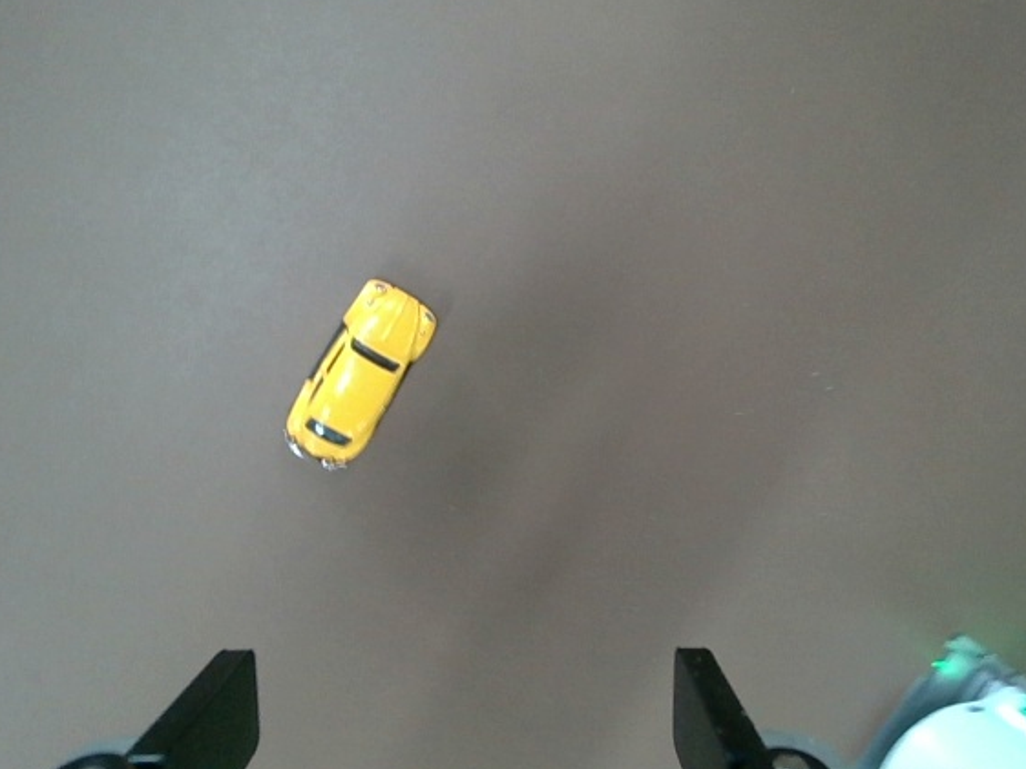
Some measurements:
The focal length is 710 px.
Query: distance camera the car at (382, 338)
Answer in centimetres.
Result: 38.8cm.
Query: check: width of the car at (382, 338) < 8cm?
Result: Yep.
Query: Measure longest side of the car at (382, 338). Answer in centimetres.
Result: 10.9cm.
